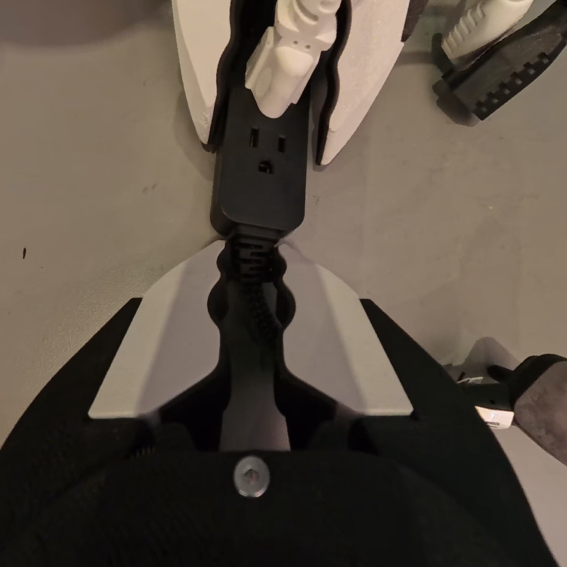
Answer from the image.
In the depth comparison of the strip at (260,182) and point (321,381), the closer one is point (321,381).
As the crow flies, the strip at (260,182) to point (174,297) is 6 cm.
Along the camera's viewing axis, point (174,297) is 9 cm out.
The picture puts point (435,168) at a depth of 18 cm.
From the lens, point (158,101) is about 14 cm away.
